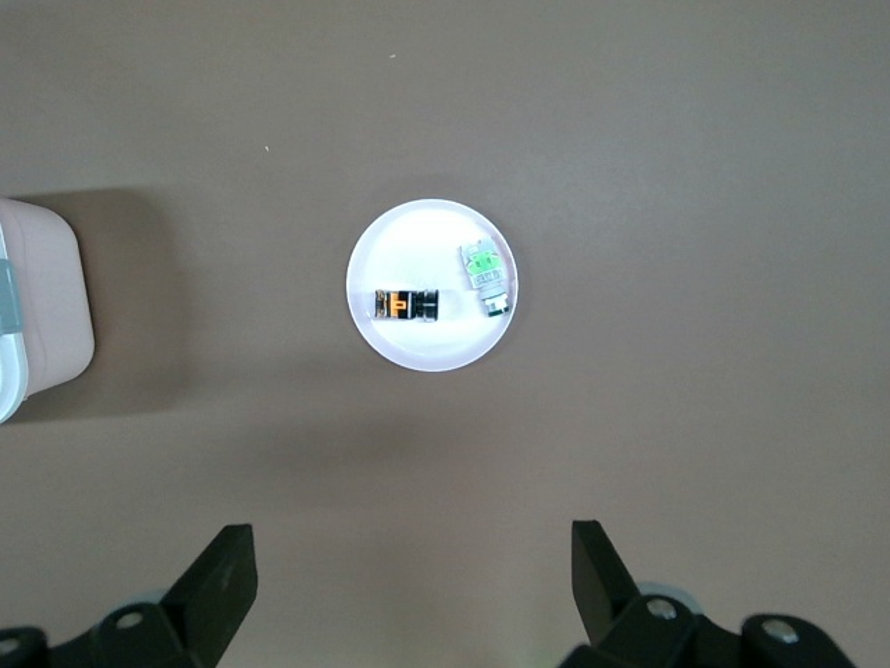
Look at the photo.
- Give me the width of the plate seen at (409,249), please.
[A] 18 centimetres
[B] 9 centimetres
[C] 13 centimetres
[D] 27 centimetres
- A
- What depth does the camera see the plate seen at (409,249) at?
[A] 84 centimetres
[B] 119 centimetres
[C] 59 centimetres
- C
